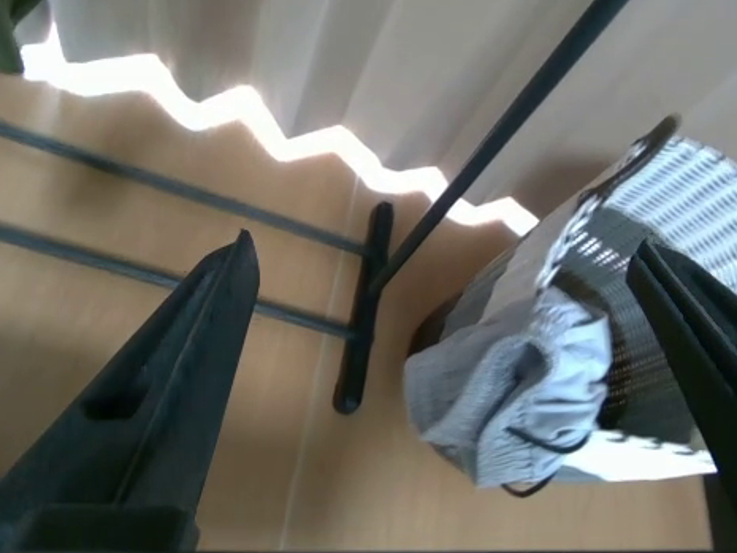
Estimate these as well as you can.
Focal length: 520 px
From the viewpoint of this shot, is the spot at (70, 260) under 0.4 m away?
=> No.
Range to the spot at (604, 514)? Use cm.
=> 85.6 cm.
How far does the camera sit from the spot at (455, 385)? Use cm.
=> 41.5 cm.
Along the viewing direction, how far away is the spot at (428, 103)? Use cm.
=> 84.1 cm.
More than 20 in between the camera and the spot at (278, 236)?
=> Yes.
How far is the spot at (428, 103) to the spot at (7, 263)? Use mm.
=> 631 mm.
